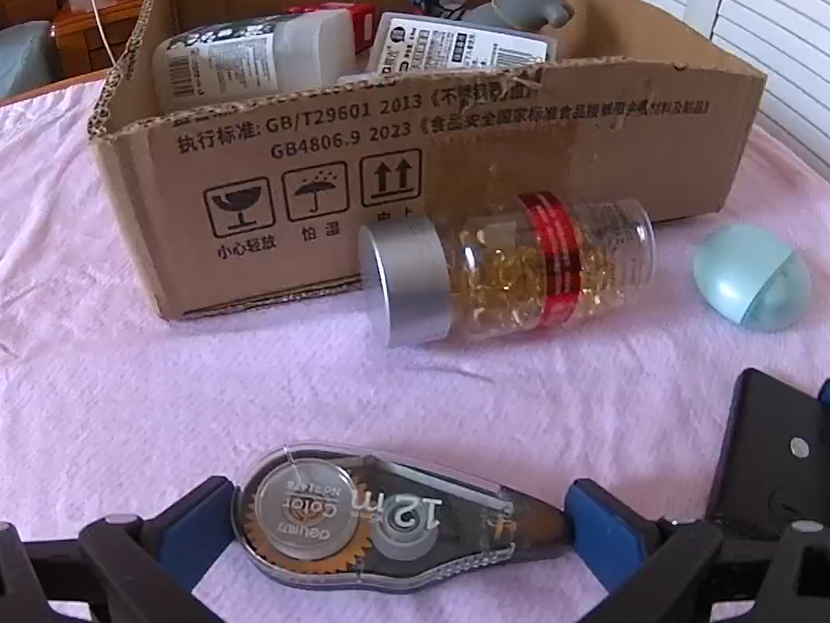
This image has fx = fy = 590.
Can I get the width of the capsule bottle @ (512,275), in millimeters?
My estimate is 40 mm.
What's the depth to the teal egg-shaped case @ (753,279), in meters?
It's roughly 0.193 m from the lens.
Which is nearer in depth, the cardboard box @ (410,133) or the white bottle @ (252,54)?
Closer: the cardboard box
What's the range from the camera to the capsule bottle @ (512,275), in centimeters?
Roughly 16.8 cm from the viewpoint.
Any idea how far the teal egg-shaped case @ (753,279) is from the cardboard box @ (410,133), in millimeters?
approx 138 mm
